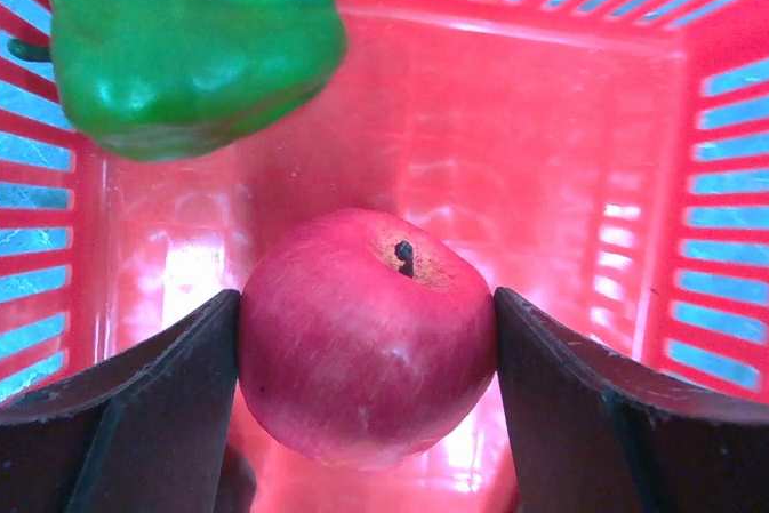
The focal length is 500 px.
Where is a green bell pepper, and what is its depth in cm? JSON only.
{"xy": [200, 47], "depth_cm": 13.9}
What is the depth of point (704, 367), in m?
0.205
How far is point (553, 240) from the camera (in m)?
0.223
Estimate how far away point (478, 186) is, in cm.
21.6
